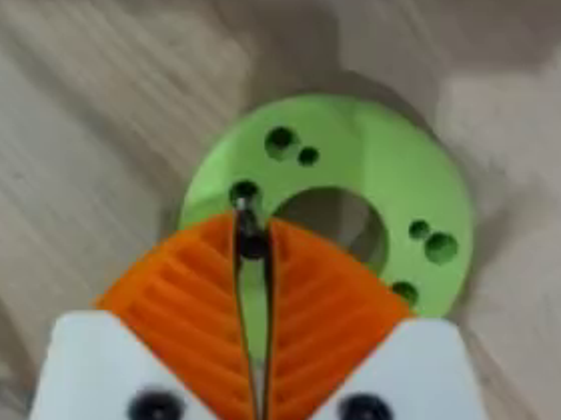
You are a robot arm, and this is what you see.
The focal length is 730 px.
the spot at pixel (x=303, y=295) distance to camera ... 7 in
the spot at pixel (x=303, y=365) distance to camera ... 6 in
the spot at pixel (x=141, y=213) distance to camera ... 9 in
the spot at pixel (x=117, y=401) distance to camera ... 5 in
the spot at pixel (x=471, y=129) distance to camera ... 9 in
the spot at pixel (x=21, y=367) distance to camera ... 10 in
